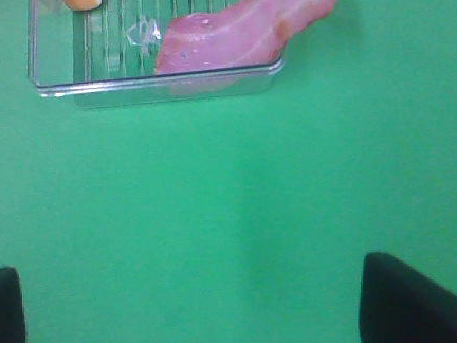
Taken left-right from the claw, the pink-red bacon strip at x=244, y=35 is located 4 cm right.
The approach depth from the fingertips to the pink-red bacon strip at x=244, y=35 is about 18 cm.
